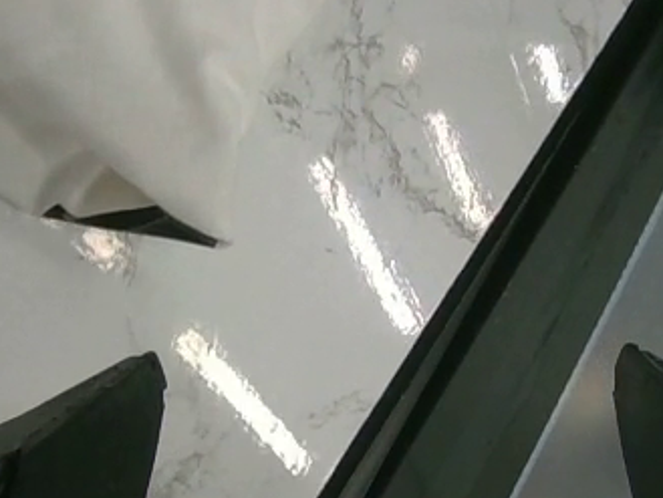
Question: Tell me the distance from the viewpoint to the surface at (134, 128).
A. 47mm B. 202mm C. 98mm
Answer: B. 202mm

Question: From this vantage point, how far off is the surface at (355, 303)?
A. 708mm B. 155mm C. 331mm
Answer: C. 331mm

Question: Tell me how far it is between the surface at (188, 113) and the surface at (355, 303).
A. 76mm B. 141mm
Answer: B. 141mm

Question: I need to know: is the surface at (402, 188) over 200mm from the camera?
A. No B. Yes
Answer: B. Yes

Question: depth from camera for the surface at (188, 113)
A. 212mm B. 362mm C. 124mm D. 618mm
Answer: A. 212mm

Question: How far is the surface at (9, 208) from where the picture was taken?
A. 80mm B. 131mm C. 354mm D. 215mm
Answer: D. 215mm

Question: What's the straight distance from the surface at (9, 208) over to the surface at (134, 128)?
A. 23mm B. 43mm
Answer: B. 43mm

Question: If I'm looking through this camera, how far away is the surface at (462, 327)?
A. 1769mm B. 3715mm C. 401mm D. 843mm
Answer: C. 401mm

